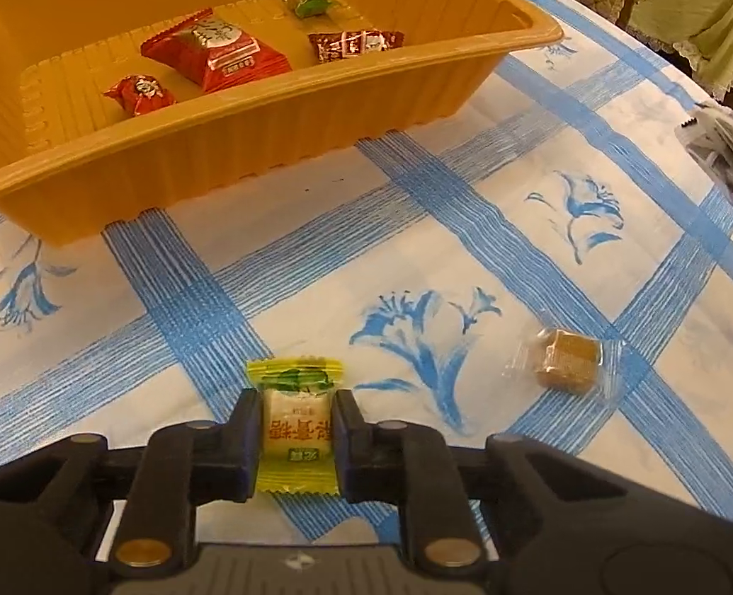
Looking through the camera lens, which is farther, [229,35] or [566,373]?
[229,35]

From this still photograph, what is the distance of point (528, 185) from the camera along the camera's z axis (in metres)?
0.244

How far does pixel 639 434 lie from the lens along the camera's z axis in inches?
7.23

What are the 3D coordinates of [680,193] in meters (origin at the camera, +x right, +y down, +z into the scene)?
(0.183, -0.056, 0.261)

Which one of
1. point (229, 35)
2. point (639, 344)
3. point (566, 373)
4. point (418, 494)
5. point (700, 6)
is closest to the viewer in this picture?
point (418, 494)

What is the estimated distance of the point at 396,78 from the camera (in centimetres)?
20.0

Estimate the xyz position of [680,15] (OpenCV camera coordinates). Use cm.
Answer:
(111.0, -92.4, 137.4)

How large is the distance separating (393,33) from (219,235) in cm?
15.5

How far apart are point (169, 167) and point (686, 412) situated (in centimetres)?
23.2

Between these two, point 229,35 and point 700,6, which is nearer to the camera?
point 229,35

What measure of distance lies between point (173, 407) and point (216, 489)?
86 mm

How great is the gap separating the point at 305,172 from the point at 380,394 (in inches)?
4.20

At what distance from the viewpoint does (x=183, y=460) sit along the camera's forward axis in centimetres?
8.4

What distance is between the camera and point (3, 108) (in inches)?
8.18

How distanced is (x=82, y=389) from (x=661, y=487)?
0.722ft

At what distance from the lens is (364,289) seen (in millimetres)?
203

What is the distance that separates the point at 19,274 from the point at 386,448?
0.175m

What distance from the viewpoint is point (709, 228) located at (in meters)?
0.250

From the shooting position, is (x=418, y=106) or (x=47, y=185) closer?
(x=47, y=185)

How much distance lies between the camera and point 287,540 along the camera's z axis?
15.2cm

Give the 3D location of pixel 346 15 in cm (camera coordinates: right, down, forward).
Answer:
(-0.9, -18.3, 30.9)

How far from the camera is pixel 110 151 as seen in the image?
142 millimetres

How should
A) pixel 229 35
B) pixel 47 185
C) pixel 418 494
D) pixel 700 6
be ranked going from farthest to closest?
pixel 700 6
pixel 229 35
pixel 47 185
pixel 418 494
